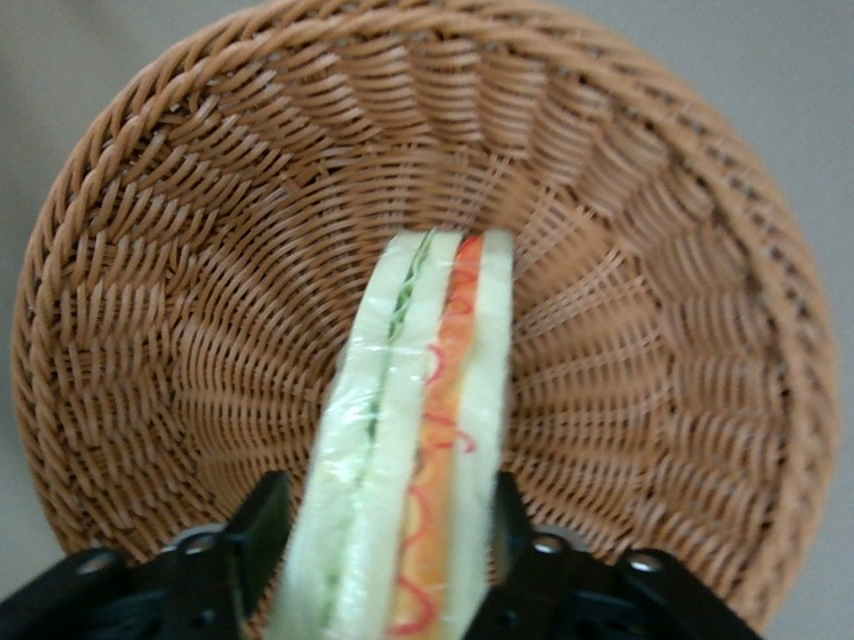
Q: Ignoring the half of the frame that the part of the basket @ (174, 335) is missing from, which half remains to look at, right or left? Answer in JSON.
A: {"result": "left"}
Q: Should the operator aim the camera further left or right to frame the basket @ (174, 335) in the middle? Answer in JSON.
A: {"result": "left"}
